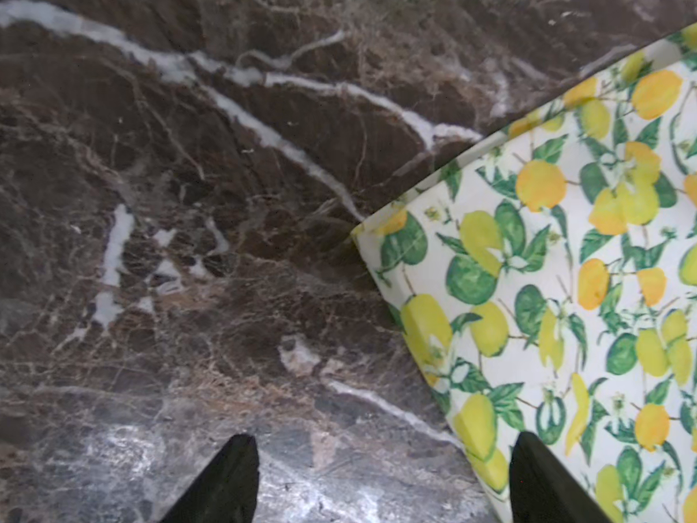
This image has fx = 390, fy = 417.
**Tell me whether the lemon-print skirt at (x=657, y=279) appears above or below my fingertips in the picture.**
above

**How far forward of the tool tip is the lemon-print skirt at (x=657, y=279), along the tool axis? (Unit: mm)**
105

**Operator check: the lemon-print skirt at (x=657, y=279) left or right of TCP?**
right

